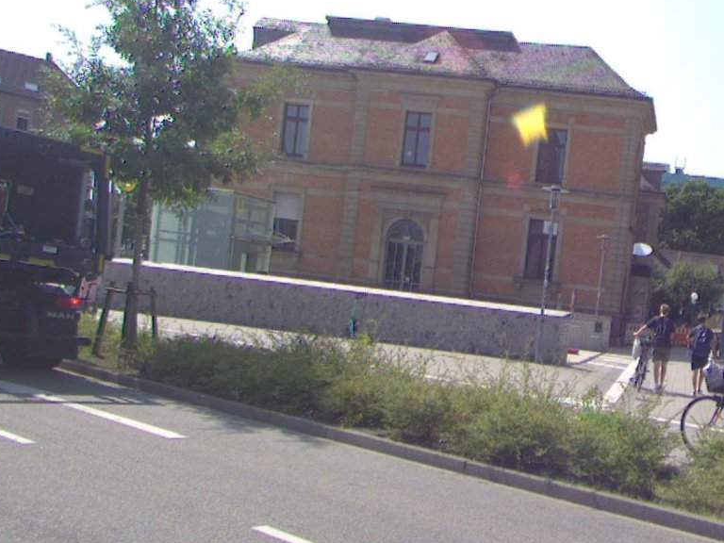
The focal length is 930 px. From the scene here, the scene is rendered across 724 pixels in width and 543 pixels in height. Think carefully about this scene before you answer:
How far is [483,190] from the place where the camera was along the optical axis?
4285 centimetres

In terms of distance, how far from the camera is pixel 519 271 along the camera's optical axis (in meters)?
42.1

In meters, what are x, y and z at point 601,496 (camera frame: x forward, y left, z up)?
(7.72, -2.04, -1.87)

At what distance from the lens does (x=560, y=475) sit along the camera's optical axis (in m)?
8.61

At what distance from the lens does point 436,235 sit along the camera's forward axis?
4268cm

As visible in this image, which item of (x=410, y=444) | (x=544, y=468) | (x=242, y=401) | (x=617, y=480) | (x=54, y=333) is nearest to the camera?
(x=617, y=480)

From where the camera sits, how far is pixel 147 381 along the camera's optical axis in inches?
524

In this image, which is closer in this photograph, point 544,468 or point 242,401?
point 544,468

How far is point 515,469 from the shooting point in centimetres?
877

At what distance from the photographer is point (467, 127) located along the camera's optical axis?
42549 millimetres

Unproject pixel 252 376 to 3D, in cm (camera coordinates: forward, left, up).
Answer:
(1193, 128, -125)

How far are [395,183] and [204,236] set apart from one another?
1000cm

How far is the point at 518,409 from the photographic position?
941 centimetres

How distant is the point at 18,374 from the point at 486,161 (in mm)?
31620

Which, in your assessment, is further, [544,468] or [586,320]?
[586,320]

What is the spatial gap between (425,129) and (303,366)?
3279 centimetres

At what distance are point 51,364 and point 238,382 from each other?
353 cm

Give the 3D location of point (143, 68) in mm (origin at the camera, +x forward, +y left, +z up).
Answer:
(13441, 2738, 2542)

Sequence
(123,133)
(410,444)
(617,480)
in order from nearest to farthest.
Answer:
(617,480) → (410,444) → (123,133)

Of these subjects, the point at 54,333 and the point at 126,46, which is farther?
the point at 126,46

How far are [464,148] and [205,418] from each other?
32.8m

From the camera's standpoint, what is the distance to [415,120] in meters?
47.1

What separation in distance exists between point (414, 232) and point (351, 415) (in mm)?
39226
